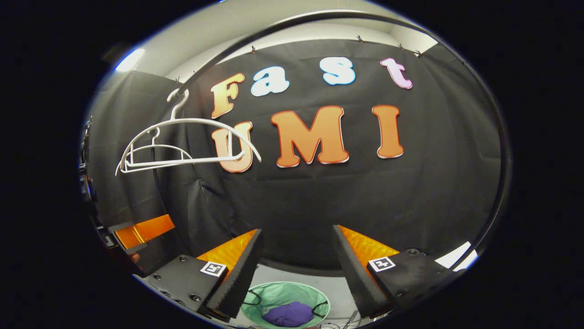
From the camera, how far is the surface at (367,176)? Use inches.
Answer:
27.2 inches
What depth does the camera see the surface at (371,131) at? Use inches.
Answer:
25.5 inches
Looking at this photo, what's the depth of the surface at (310,174)? Use inches.
Answer:
29.7 inches
The surface at (171,154) is how far from the camera? Use inches.
Answer:
28.9 inches
What's the z-distance of the surface at (340,71) from the camera? Use inches.
Answer:
24.2 inches
How far does the camera sit from the surface at (351,132)? Use inches.
Answer:
26.4 inches
What depth does the camera see the surface at (312,181) at? Use inches.
Answer:
29.8 inches
I want to know how far the surface at (171,154) is from the surface at (371,131). Use inches.
Answer:
48.2 inches
